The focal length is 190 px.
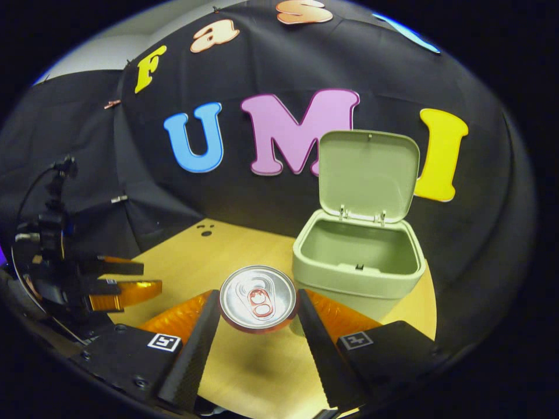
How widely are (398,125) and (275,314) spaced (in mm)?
523

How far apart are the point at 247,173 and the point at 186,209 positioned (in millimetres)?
517

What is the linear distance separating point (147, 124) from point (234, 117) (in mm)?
500

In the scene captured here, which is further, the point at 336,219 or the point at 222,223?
the point at 222,223

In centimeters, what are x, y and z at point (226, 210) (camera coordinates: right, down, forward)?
(-24.1, 0.4, 83.0)

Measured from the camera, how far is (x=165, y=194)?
87.3 cm

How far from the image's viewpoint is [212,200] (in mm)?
804

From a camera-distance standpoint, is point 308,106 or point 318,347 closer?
point 318,347

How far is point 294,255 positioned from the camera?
25.6cm

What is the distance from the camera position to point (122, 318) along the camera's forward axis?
30.6 centimetres

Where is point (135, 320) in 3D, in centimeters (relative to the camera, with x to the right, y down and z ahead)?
(-39.7, 36.2, 31.5)

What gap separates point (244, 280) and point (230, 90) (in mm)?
615

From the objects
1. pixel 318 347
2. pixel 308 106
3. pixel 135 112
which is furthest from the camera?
pixel 135 112

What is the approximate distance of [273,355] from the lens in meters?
0.286

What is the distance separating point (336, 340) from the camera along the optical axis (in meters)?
0.069

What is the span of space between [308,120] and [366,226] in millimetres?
344

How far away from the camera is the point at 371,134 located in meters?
0.278

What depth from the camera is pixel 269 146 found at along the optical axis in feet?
1.786

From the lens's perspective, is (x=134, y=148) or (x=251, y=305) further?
(x=134, y=148)

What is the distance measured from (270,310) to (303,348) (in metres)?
0.353

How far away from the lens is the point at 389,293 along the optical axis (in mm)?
187

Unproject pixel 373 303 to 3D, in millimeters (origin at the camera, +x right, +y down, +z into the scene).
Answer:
(137, 144, 206)

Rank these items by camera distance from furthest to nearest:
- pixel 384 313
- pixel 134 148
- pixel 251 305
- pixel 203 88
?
1. pixel 134 148
2. pixel 203 88
3. pixel 384 313
4. pixel 251 305
